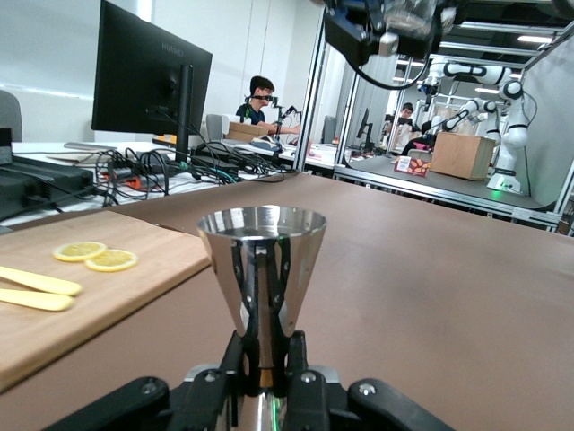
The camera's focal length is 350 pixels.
camera to the point at (390, 308) distance pls
Use centimeters. Return JSON.
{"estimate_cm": 48.8}

How much farther off is the point at (163, 88) than the point at (268, 278)? Use centimeters. Return JSON.
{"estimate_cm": 101.4}

How far is the point at (390, 308) from the point at (534, 219)? Use centimeters. Return JSON.
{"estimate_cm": 174.0}

Which object has the greater depth, the point at (108, 382) or the point at (135, 171)? Return JSON.
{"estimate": "point at (135, 171)"}

Camera-to-point at (534, 219) range? Use centimeters. Return JSON.
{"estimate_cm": 179.9}

